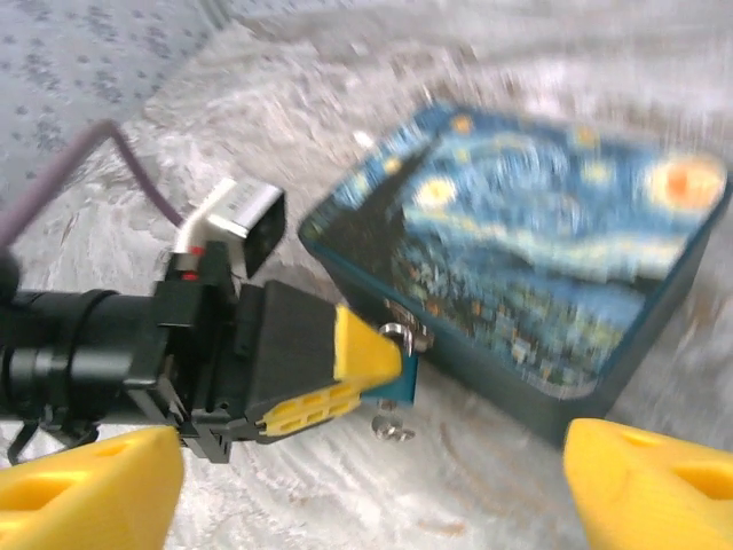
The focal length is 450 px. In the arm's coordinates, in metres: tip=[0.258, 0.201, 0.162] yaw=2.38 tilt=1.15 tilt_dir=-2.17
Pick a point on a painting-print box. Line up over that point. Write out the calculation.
Painting-print box: pixel (541, 243)
Going straight down, the gripper lands at: (490, 545)
Error right in the picture ≈ 0.054 m
Error up in the picture ≈ 0.103 m
Picture right, in the arm's axes = (cos(yaw), sin(yaw)) = (cos(2.38), sin(2.38)) = (-0.724, 0.690)
Picture up, in the arm's axes = (-sin(yaw), cos(yaw)) = (-0.690, -0.724)
Move = error right × picture right + error up × picture up = 0.054 × (-0.724, 0.690) + 0.103 × (-0.690, -0.724) = (-0.110, -0.037) m
Target = tip + move = (0.258, 0.201) + (-0.110, -0.037) = (0.148, 0.164) m
Length of the move = √((-0.110)² + (-0.037)²) = 0.116 m
Lined up before the move (within 0.02 m)? 0.116 ≥ 0.02, so no
